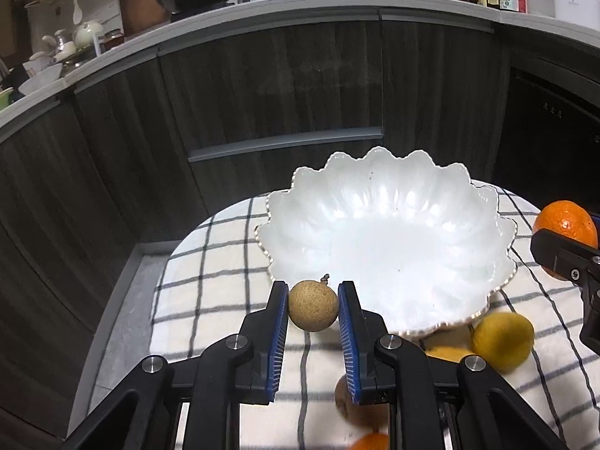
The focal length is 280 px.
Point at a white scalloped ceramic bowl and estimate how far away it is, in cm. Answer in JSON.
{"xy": [423, 240], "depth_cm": 33.8}
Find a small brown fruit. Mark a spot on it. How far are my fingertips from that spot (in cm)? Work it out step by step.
Where the fingertips would meet: pixel (311, 290), depth ≈ 13.1 cm
Small brown fruit: pixel (312, 300), depth ≈ 11.1 cm
Ahead = object depth - fingertip depth = 11.1 - 13.1 = -2.0 cm
Right of the fingertips ≈ 0.0 cm
Down from the fingertips ≈ -0.1 cm
Distance = √(ahead² + right² + down²) = √((-2.0)² + 0.0² + (-0.1)²) = 2.0 cm
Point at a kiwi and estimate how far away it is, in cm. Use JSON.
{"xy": [373, 415], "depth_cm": 16.3}
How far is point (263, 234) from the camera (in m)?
0.291
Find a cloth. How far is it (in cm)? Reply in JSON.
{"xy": [294, 442], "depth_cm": 17.8}
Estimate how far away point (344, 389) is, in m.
0.180
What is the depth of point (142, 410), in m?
0.045
